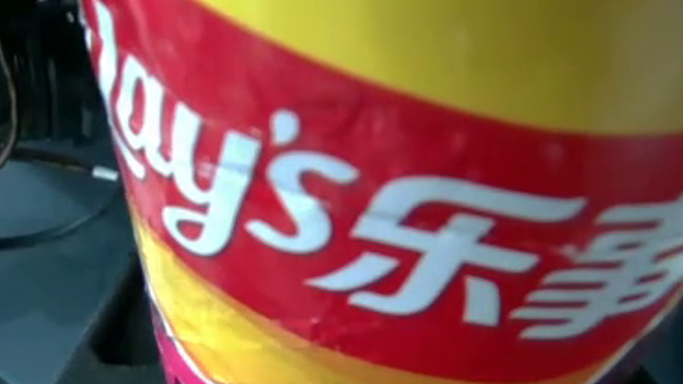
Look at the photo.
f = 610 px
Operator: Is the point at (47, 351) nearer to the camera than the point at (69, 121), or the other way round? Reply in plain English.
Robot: Of the point at (69, 121) and the point at (47, 351), the shallower in depth is the point at (69, 121).
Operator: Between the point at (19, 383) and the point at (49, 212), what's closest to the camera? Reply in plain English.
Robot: In this photo, of the point at (19, 383) and the point at (49, 212), the one closer to the camera is the point at (19, 383).
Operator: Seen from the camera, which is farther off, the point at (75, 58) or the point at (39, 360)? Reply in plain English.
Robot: Of the point at (75, 58) and the point at (39, 360), the one with the larger depth is the point at (39, 360).
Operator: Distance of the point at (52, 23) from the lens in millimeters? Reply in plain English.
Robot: The picture puts the point at (52, 23) at a depth of 231 millimeters.
